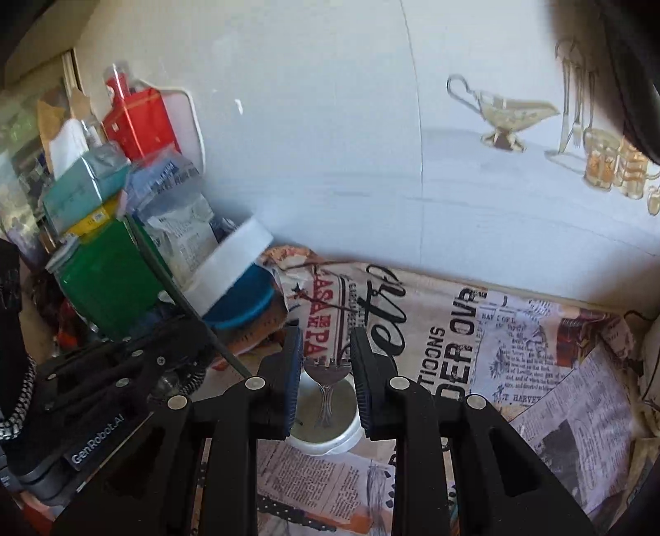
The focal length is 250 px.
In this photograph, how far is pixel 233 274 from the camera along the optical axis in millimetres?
315

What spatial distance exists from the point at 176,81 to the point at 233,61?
138mm

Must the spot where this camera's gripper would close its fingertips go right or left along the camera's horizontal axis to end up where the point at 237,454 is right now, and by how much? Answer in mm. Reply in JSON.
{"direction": "left", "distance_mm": 22}

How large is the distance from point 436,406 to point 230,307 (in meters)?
0.366

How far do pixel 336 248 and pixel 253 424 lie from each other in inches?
14.53

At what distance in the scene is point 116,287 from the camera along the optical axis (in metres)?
0.315

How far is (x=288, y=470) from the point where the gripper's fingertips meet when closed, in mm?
239

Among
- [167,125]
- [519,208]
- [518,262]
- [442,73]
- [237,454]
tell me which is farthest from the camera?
[167,125]

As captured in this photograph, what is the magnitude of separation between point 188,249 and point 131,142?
9.66 inches

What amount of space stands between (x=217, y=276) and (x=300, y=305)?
0.558ft

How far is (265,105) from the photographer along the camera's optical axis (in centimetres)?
28.5

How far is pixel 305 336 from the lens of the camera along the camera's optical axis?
39.0 cm

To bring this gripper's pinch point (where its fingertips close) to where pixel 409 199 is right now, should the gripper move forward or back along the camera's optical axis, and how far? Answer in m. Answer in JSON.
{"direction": "forward", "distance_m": 0.177}

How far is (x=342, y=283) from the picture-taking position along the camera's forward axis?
444 mm

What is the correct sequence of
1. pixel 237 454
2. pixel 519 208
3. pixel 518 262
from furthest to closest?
1. pixel 518 262
2. pixel 519 208
3. pixel 237 454

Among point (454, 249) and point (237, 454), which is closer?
point (237, 454)

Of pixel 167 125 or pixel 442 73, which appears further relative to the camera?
pixel 167 125

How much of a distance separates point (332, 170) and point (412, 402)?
12.33 inches

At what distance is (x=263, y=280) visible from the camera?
16.07 inches

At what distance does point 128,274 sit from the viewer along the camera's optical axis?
0.333 metres

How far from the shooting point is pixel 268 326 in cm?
38.6

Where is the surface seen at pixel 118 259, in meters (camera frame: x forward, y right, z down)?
(0.313, -0.328, -0.021)

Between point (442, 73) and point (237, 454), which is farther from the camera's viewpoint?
point (442, 73)

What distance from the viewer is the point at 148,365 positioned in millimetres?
95

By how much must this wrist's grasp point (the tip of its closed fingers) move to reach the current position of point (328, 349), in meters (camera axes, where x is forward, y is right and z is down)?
(0.236, 0.007, 0.077)

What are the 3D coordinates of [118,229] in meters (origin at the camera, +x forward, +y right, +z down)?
(0.310, -0.330, -0.069)

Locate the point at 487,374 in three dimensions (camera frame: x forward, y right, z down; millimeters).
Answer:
(275, 225, 139)
